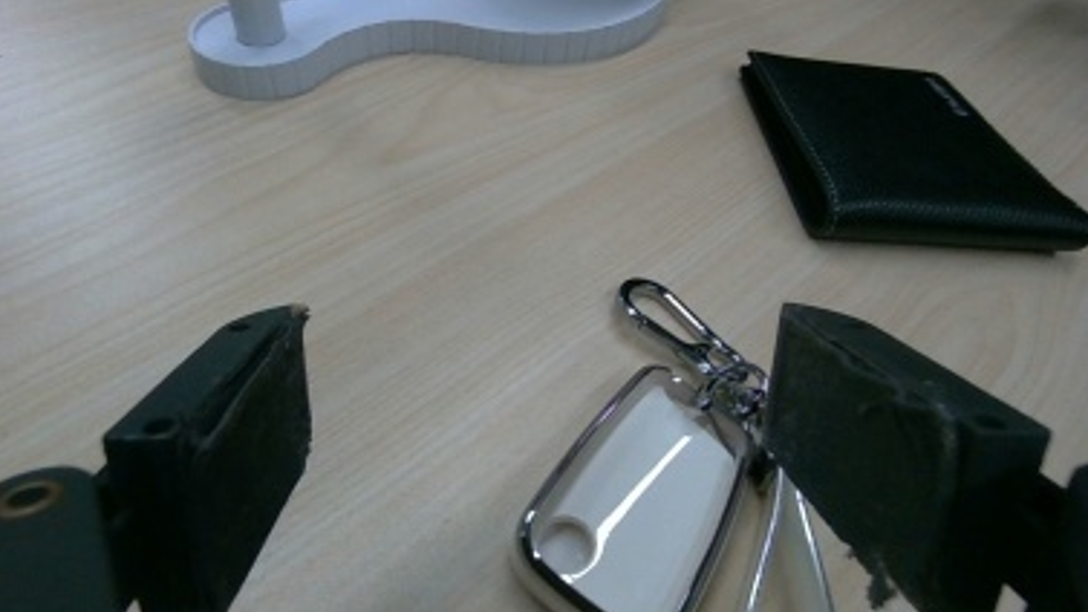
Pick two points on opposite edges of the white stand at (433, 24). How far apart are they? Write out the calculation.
Actual size ≈ 21.3 cm
Edge pixels: (194, 24), (656, 24)
Size in pixels = 656 - 194 = 462 px
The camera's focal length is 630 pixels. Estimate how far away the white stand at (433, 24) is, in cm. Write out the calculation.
Depth = focal length * actual size / size in pixels = 630 * 21.3 / 462 = 29.0 cm
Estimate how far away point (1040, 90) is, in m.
0.316
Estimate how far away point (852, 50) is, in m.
0.328
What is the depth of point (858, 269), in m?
0.221
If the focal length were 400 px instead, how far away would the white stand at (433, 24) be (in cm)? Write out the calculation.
Depth = focal length * actual size / size in pixels = 400 * 21.3 / 462 = 18.4 cm
